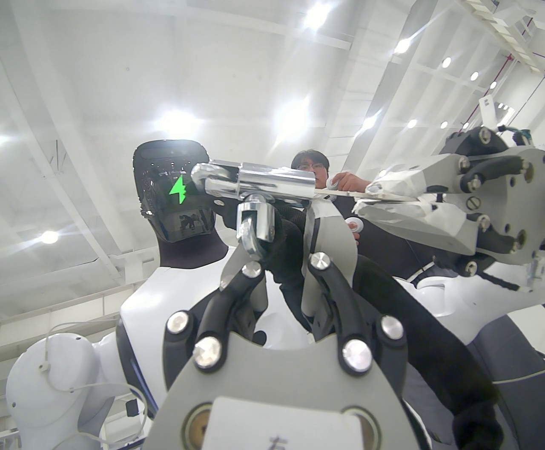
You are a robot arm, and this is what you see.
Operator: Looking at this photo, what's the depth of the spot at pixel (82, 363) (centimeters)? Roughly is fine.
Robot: 25 cm
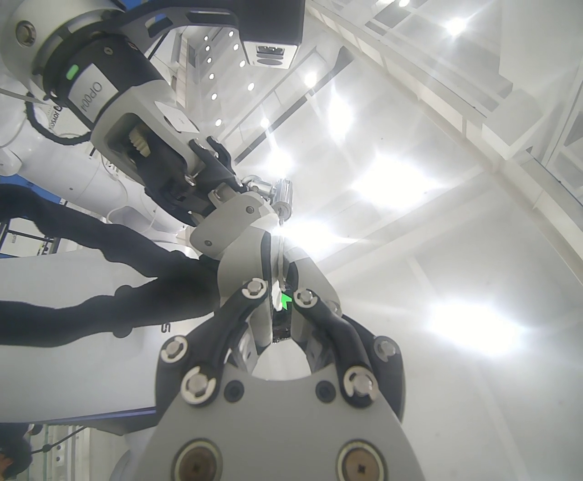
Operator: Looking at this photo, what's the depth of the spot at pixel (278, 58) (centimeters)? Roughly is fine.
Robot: 13 cm
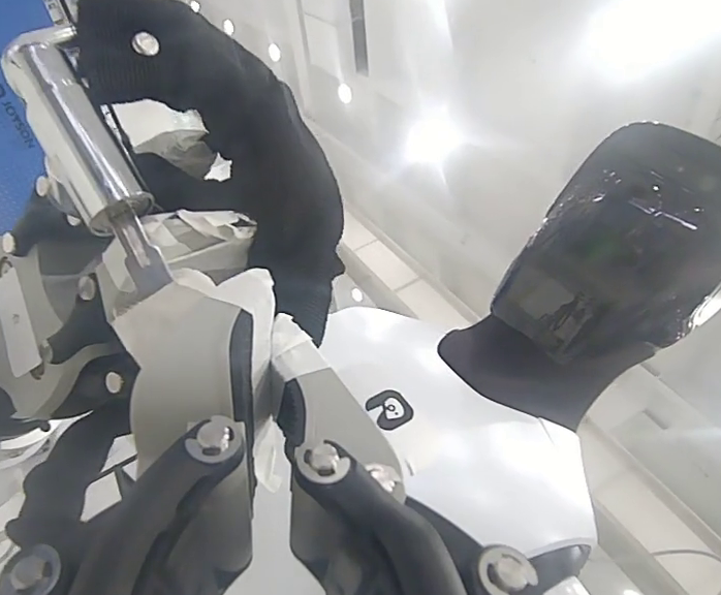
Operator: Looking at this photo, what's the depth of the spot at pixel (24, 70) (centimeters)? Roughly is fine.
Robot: 11 cm
